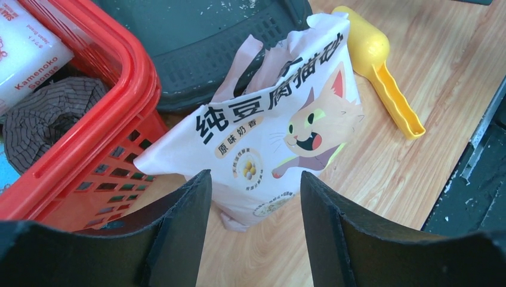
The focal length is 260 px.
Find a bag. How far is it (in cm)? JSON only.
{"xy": [269, 137], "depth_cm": 24.5}
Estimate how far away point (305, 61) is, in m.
0.20
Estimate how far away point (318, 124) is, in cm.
27.0
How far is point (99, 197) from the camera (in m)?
0.21
